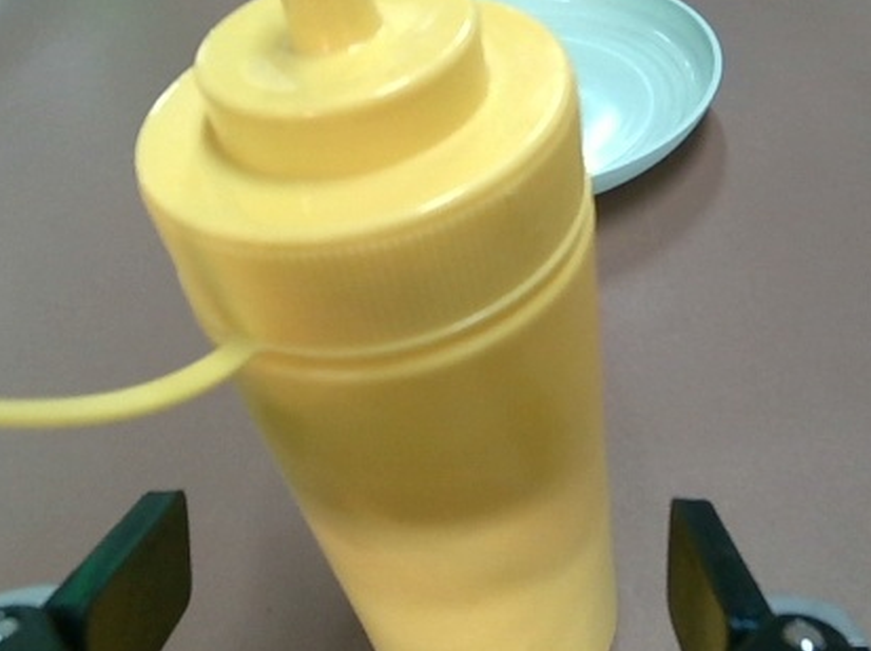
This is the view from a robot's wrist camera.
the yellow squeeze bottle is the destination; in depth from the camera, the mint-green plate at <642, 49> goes closer
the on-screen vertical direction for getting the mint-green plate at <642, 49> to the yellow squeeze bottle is down
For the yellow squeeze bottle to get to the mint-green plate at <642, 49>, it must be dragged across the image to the right.
